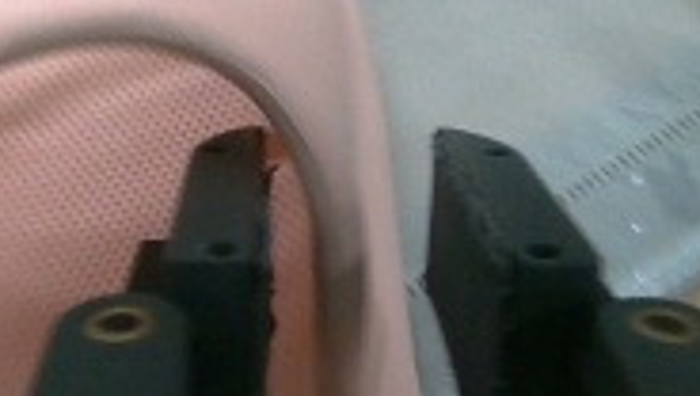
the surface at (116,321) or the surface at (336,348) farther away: surface at (336,348)
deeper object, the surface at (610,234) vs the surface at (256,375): surface at (610,234)
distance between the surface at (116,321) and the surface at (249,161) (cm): 3.5
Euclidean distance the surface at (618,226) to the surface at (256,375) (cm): 10.1
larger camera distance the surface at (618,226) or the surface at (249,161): surface at (618,226)
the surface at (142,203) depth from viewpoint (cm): 15.4
